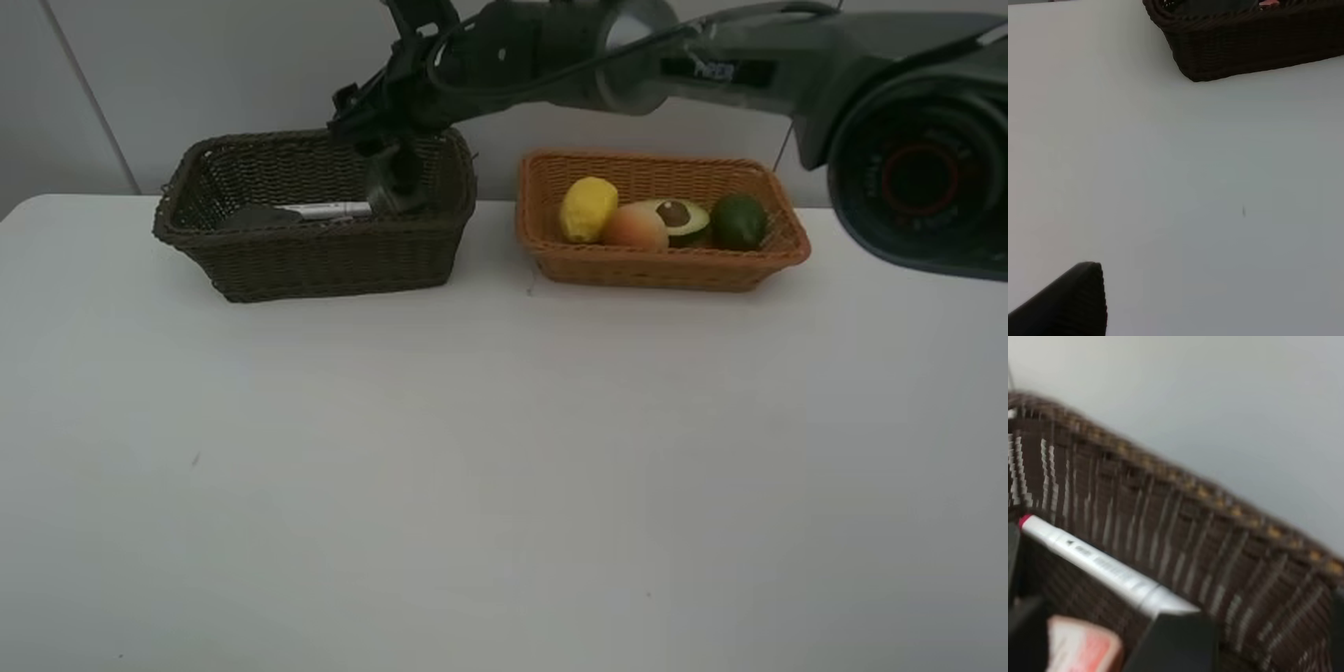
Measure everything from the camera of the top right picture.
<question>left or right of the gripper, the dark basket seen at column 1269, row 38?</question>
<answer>right</answer>
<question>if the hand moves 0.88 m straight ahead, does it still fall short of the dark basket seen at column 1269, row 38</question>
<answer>no</answer>
